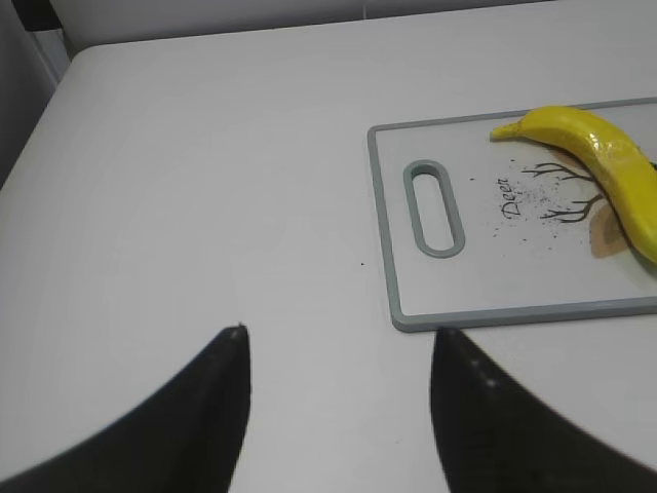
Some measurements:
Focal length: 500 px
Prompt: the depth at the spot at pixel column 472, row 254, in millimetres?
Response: 401

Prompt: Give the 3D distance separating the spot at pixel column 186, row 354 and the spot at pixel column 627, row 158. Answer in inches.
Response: 14.9

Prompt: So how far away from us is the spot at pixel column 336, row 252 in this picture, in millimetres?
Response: 421

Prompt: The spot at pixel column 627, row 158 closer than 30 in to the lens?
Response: yes

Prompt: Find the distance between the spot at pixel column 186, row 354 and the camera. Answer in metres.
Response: 0.374

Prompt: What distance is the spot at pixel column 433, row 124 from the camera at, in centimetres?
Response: 50.2

